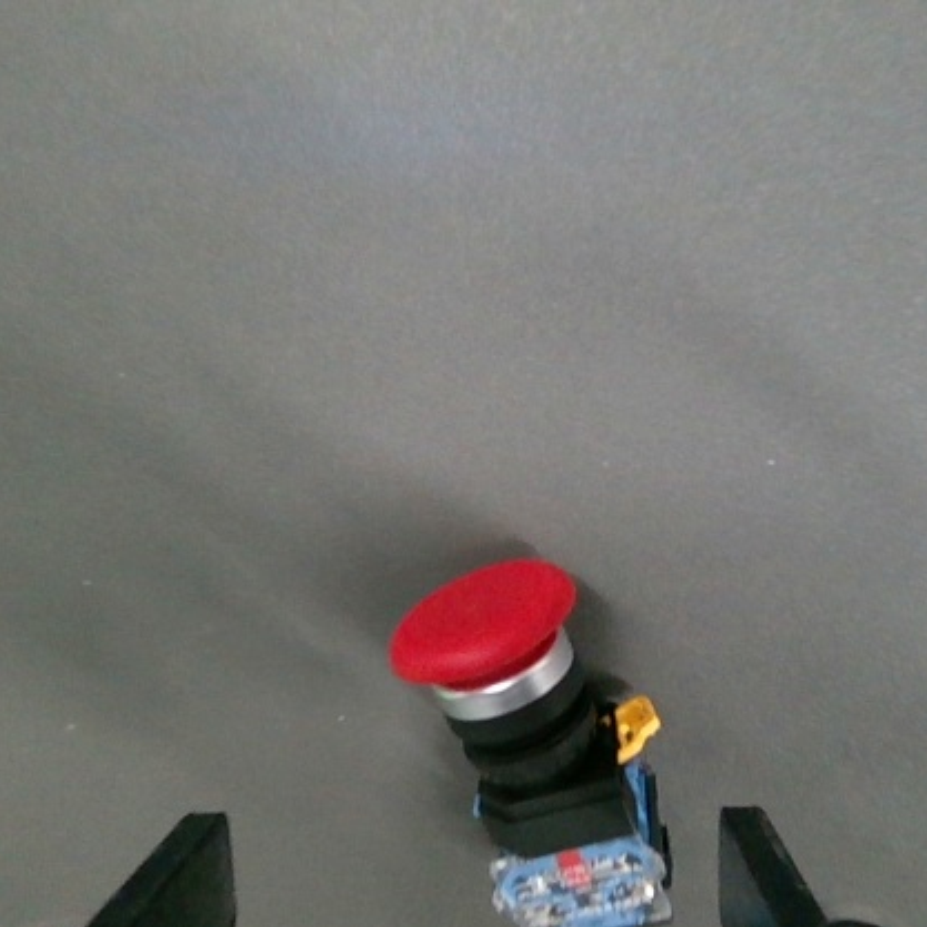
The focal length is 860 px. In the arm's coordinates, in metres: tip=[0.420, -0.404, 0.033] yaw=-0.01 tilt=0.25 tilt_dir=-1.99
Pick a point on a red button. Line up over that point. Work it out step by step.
Red button: pixel (490, 623)
Where the gripper would land: (489, 827)
Gap right in the picture ~ 0.003 m
Gap up in the picture ~ 0.046 m
Picture right, in the arm's axes = (cos(yaw), sin(yaw)) = (cos(-0.01), sin(-0.01)) = (1.000, -0.010)
Picture up, in the arm's axes = (-sin(yaw), cos(yaw)) = (0.010, 1.000)
Move = gap right * picture right + gap up * picture up = 0.003 * (1.000, -0.010) + 0.046 * (0.010, 1.000) = (0.003, 0.046) m
Goal = tip + move = (0.420, -0.404) + (0.003, 0.046) = (0.423, -0.358) m
Distance to move = sqrt(0.003**2 + 0.046**2) = 0.046 m
Already lined up (within 0.02 m)? 0.046 >= 0.02, so no
